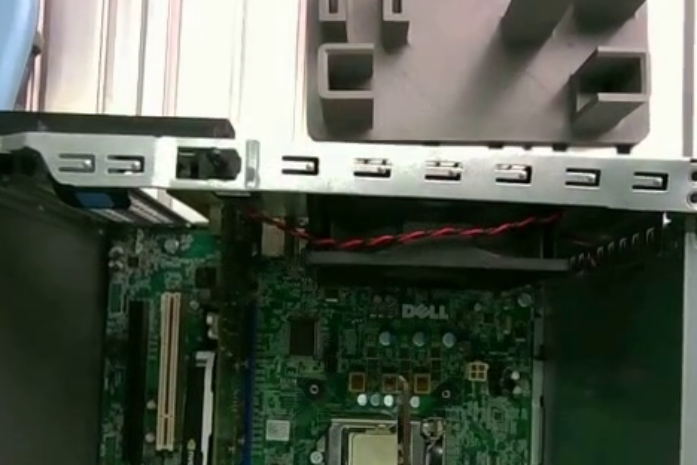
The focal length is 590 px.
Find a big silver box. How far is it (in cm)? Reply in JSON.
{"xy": [647, 336], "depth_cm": 22.2}
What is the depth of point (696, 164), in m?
0.19
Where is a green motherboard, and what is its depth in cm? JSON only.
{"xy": [300, 367], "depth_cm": 33.5}
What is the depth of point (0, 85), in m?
0.32
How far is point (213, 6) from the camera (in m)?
0.35
